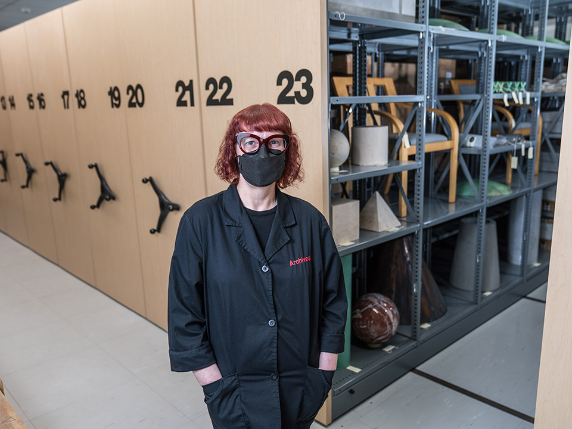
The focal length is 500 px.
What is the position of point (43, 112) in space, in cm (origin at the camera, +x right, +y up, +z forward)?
(-232, 98, 478)

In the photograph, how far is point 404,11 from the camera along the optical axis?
2721mm

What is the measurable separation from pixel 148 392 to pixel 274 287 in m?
1.80

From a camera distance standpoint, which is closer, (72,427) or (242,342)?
(242,342)

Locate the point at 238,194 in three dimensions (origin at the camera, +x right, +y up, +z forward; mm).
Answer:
(-151, 64, 1583)

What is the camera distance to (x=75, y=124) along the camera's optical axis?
4249 millimetres

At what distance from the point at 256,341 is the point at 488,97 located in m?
2.81

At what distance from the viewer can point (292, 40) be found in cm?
228

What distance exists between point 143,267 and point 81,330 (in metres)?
0.66

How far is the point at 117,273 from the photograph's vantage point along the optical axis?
413 cm

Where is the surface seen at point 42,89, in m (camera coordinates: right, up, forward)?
(-2.28, 1.17, 4.67)

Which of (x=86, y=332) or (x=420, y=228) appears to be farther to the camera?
(x=86, y=332)

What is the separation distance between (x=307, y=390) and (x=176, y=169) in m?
1.97

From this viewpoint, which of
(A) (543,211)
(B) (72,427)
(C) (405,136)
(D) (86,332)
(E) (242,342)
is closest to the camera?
(E) (242,342)

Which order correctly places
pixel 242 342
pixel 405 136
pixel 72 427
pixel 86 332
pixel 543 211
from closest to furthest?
pixel 242 342, pixel 72 427, pixel 405 136, pixel 86 332, pixel 543 211

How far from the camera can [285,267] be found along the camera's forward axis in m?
1.52

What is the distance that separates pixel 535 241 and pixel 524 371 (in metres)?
1.77

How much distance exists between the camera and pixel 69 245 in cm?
486

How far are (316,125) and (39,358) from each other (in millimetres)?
2476

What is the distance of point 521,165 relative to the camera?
14.0 ft

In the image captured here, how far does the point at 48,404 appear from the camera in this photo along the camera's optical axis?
2807 millimetres

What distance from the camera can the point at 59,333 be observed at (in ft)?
12.1

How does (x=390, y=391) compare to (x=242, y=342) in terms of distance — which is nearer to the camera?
(x=242, y=342)
